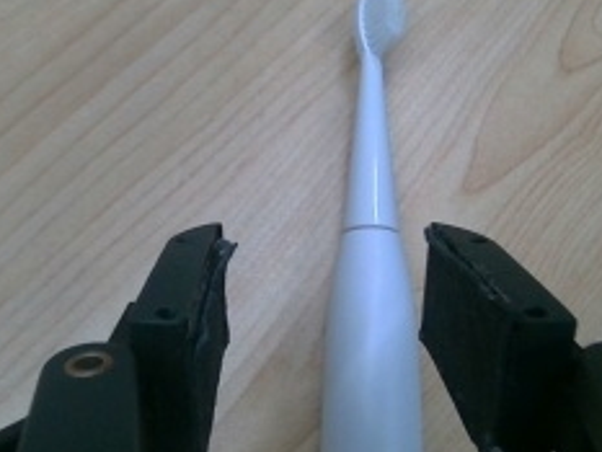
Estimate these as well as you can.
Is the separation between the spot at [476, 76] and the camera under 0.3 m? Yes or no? yes
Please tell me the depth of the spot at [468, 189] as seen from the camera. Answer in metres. 0.175 m
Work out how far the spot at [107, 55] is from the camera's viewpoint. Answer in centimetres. 18.6 cm
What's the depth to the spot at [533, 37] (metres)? 0.193 m
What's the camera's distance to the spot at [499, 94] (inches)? 7.3 in
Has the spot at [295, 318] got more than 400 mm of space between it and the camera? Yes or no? no
